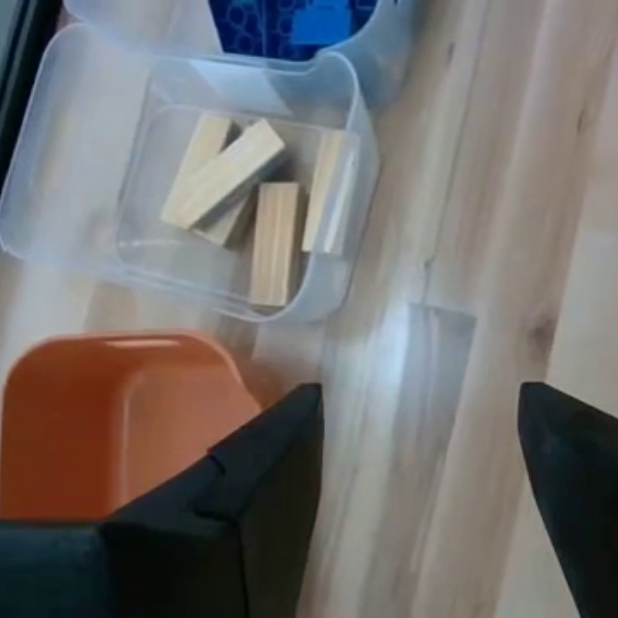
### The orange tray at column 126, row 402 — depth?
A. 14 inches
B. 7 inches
A

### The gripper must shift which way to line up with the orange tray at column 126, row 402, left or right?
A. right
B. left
B

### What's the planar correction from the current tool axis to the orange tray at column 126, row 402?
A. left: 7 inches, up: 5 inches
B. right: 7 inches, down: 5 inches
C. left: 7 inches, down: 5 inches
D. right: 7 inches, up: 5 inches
C

